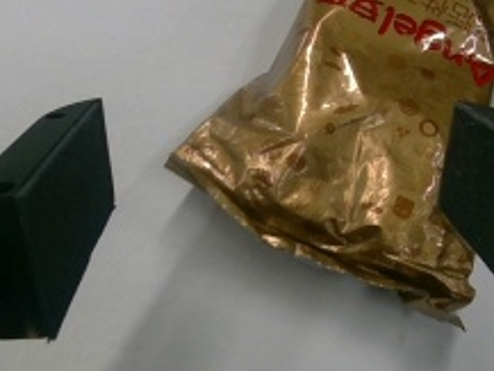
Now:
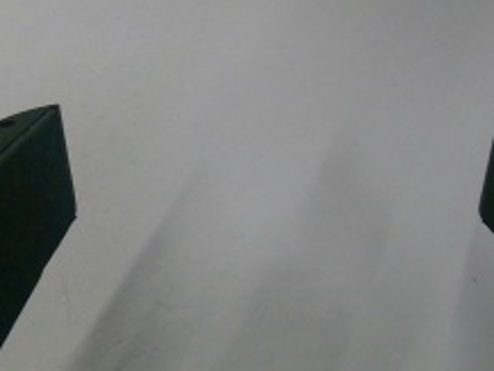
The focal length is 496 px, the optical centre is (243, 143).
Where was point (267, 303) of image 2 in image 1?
[210, 350]
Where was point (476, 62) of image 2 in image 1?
hidden
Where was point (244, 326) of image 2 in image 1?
[187, 370]
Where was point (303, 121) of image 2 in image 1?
hidden
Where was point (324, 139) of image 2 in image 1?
hidden
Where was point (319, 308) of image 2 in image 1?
[257, 357]
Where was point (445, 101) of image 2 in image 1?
hidden
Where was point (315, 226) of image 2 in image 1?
[261, 278]
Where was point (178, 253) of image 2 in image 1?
[132, 296]
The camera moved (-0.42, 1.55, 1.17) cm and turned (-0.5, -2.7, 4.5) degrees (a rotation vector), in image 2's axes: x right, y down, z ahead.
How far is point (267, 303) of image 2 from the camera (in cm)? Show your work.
Match in image 1: (210, 350)
Lens distortion: small
Without the rotation = (210, 350) rotated by (0.5, 2.7, -4.5) degrees = (250, 346)
Disparity in y = 346 − 303 = 43 px
Pixels from centre = 346 − 143 = 203 px
Depth = (focal length × move down − pixels from centre × move ahead) / disparity = (496 × 1.55 − 203 × 1.17) / 43 = (768.8 − 237.51) / 43 = 531.29 / 43 = 12.4 cm
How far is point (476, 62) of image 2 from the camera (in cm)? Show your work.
Match in image 1: hidden, so can't triangulate
Depth by eye ≈ 17.3 cm
